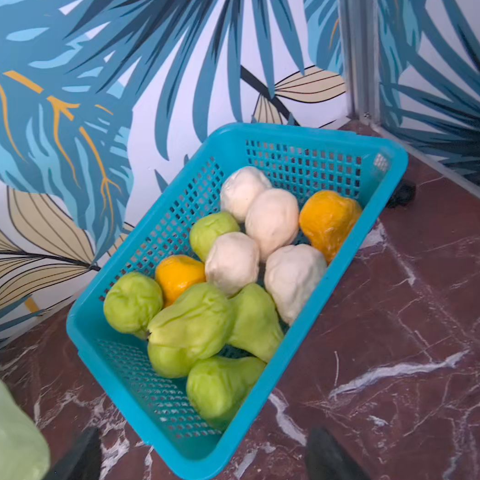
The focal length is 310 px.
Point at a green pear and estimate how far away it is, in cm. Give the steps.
Position in the image: (256, 335)
Edges: (242, 349), (268, 294)
Size in pixels = √((268 − 242)² + (349 − 294)²) = 61 px
Actual size ≈ 6.4 cm
Depth = focal length × actual size / size in pixels = 310 × 6.4 / 61 = 32.5 cm
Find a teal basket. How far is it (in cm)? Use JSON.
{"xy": [308, 159], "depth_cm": 39.1}
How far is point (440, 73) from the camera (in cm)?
37.5
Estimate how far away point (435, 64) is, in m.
0.376
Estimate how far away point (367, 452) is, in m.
0.284
